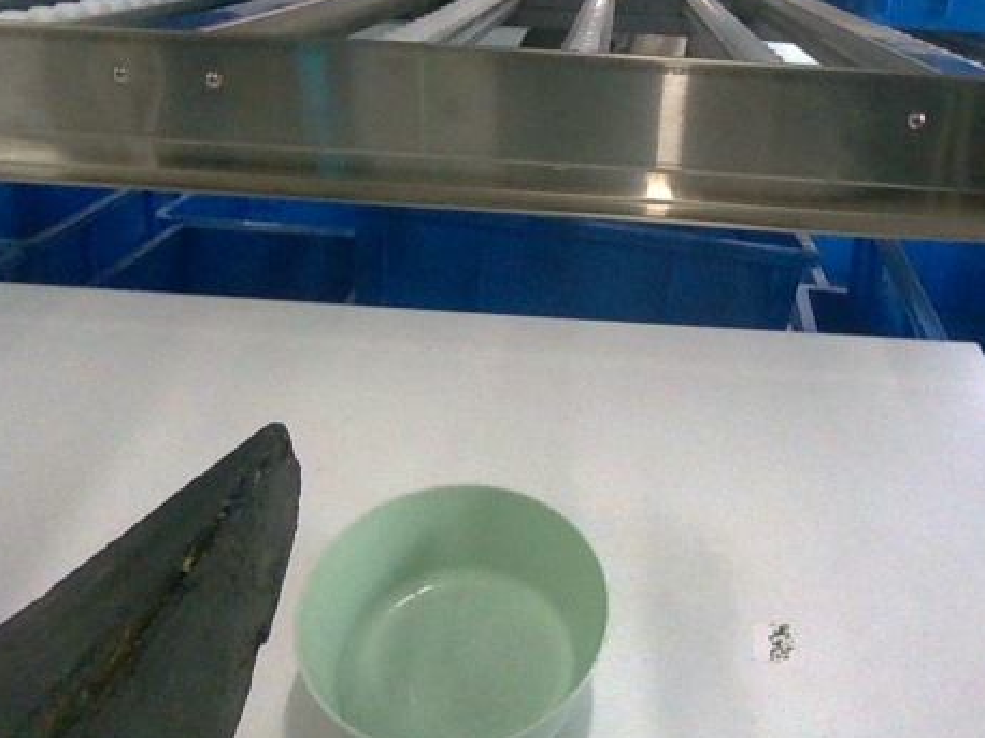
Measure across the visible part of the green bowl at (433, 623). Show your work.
True size ≈ 12.1 cm
Opposite edges: (295, 623), (607, 623)
Apparent size = 607 − 295 = 312 px
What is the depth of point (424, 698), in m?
0.350
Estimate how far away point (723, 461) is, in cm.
48.6
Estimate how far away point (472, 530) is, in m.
0.392
